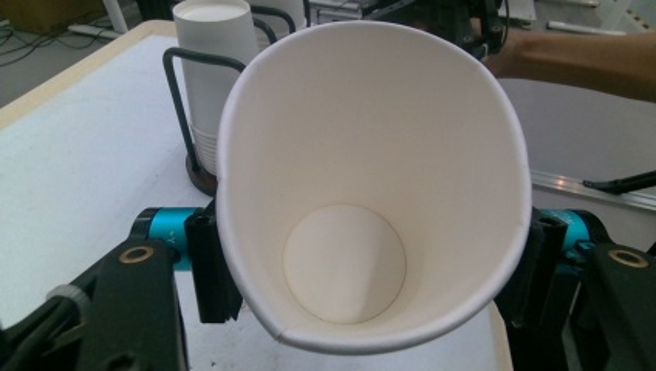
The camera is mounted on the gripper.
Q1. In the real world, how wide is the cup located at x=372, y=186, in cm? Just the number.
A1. 6.9

